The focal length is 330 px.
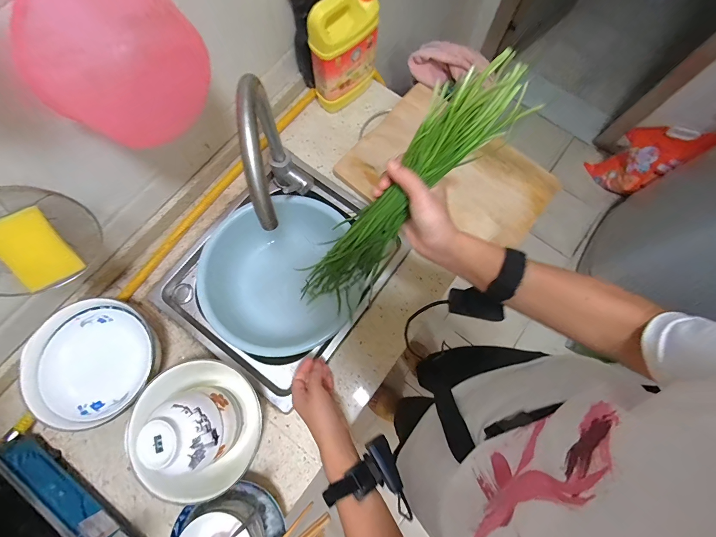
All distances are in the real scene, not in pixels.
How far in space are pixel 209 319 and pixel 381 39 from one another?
3.464 feet

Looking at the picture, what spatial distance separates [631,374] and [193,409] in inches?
21.60

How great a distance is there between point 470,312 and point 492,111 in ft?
0.784

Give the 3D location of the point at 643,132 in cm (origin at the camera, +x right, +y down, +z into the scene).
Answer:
(114.6, -54.4, 134.0)

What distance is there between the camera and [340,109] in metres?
0.771

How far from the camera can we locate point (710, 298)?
1102 millimetres

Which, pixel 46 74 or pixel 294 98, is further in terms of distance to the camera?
pixel 294 98

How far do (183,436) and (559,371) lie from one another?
0.526m

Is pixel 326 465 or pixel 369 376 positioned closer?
pixel 326 465

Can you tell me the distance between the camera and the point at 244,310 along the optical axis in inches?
27.00

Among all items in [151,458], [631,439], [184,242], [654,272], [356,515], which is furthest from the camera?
[654,272]

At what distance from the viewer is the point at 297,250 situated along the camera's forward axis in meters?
0.755

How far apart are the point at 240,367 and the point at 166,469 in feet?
0.626

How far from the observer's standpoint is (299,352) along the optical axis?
62.5 centimetres

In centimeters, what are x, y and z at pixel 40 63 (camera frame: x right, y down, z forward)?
(-30.8, -19.9, 32.3)

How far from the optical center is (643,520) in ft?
0.647

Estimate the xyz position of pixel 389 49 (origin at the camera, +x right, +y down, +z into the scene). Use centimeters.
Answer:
(10.9, -75.5, 114.8)

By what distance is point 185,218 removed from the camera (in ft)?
2.313

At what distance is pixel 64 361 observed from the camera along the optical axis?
546 mm

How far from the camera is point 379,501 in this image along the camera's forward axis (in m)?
0.417

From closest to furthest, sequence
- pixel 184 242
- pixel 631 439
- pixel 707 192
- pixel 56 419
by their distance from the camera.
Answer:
pixel 631 439 < pixel 56 419 < pixel 184 242 < pixel 707 192

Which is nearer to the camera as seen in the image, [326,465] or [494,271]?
[494,271]

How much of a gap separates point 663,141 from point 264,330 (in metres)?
1.628
